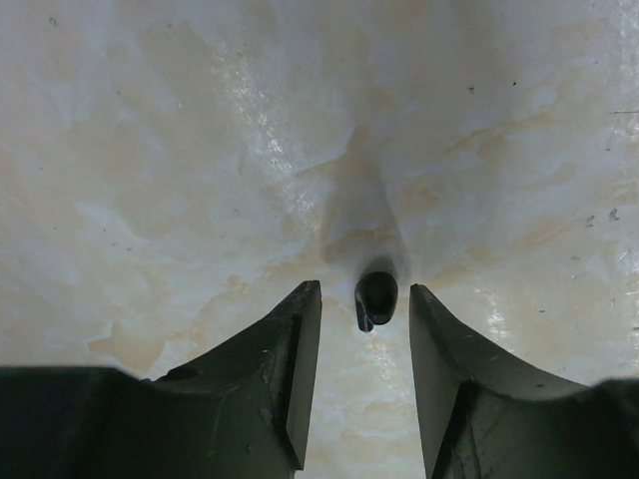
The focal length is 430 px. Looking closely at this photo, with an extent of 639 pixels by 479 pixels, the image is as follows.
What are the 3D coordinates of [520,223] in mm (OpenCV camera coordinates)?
(65, -5, 133)

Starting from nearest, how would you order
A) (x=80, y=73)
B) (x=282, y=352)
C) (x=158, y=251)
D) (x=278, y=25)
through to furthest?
(x=282, y=352) < (x=278, y=25) < (x=80, y=73) < (x=158, y=251)

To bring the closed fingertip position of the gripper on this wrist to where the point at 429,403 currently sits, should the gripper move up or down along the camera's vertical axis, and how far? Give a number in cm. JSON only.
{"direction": "down", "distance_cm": 1.8}

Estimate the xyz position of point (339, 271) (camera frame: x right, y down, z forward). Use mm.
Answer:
(8, 12, 160)

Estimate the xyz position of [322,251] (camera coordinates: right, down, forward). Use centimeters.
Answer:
(0.2, 0.4, 15.6)

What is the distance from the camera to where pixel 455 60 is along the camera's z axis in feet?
0.36

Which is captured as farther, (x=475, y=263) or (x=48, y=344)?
(x=48, y=344)

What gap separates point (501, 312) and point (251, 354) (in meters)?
0.11

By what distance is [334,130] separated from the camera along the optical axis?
128 mm

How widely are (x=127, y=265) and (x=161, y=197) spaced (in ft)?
0.14

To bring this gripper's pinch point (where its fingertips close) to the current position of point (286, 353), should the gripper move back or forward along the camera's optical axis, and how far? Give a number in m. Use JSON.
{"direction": "back", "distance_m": 0.056}

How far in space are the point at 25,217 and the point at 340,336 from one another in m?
0.13

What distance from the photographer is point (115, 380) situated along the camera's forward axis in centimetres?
3.6

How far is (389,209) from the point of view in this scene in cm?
14.0

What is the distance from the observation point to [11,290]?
0.20 metres

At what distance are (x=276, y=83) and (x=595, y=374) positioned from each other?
166 millimetres

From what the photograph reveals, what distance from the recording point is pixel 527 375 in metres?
0.07

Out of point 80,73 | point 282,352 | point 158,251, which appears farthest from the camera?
point 158,251

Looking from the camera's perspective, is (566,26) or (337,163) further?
(337,163)

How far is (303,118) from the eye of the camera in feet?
0.42

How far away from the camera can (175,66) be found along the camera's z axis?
0.415ft

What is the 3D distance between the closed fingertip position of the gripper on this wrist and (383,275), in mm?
13

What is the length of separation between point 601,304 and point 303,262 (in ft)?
0.36

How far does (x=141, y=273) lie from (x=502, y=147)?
0.14 m

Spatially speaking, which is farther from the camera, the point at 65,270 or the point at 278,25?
the point at 65,270

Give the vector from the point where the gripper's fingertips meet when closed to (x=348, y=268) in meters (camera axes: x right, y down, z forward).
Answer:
(-0.004, -0.009, 0.010)

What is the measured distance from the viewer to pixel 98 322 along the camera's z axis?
0.21m
